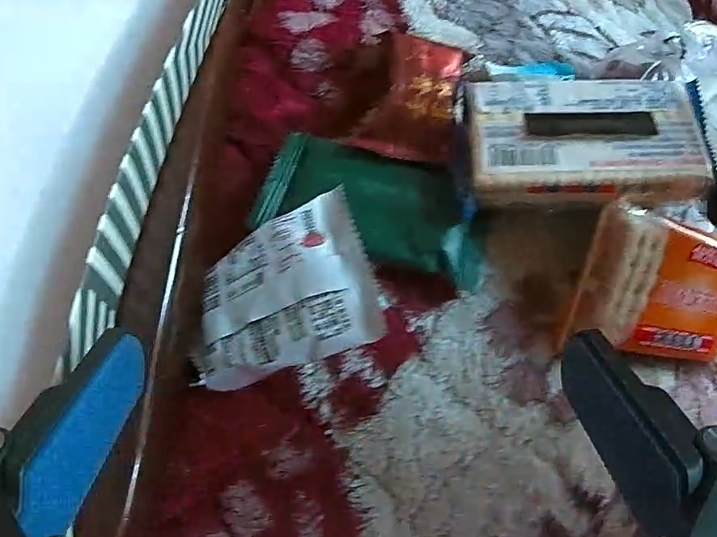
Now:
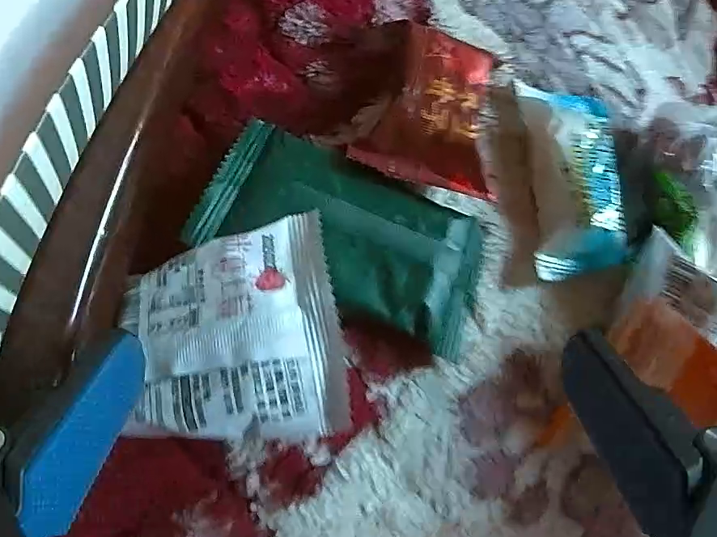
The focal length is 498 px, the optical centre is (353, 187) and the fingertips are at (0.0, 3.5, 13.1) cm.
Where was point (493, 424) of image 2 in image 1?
[517, 338]
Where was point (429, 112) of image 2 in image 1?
[413, 103]
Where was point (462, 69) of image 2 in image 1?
[437, 65]
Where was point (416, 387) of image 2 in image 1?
[446, 316]
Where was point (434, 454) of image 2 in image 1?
[471, 368]
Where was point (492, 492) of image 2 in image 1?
[529, 397]
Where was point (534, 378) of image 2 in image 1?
[545, 298]
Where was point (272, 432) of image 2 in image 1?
[329, 347]
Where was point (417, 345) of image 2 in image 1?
[442, 282]
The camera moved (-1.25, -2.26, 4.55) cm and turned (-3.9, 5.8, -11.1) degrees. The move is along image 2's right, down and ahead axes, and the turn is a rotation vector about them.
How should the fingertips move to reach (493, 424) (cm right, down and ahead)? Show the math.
Match in image 1: (517, 338)
Lens distortion: too large to triangulate
Estimated depth ≈ 15.2 cm
Right of the camera ≈ 4.8 cm
Down from the camera ≈ 8.1 cm
From the fingertips = (right, down, depth) - fingertips = (4.8, 8.1, 15.2) - (0.0, 3.5, 13.1) = (4.8, 4.6, 2.1) cm
Between the fingers? no
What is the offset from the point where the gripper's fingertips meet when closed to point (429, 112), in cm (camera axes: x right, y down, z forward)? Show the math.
Match in image 1: (413, 103)
Lens distortion: small
Corrected for the turn = (413, 103) rotated by (3.9, -5.8, 11.1) degrees = (381, 77)
Disparity in x = 381 - 429 = -48 px
Pixels from centre = 381 - 353 = 28 px
Depth = (focal length * move right - pixels from centre * move ahead) / disparity = (498 * (-1.25) - 28 * 4.55) / (-48) = (-622.5 - 127.4) / (-48) = -749.9 / (-48) = 15.6 cm
Right of the camera = (x - centre x) * depth / focal length = (429 - 353) * 15.6 / 498 = 2.4 cm
Down from the camera = (y - centre y) * depth / focal length = (112 - 187) * 15.6 / 498 = -2.3 cm
From the fingertips = (right, down, depth) - fingertips = (2.4, -2.3, 15.6) - (0.0, 3.5, 13.1) = (2.4, -5.8, 2.5) cm
Between the fingers? no
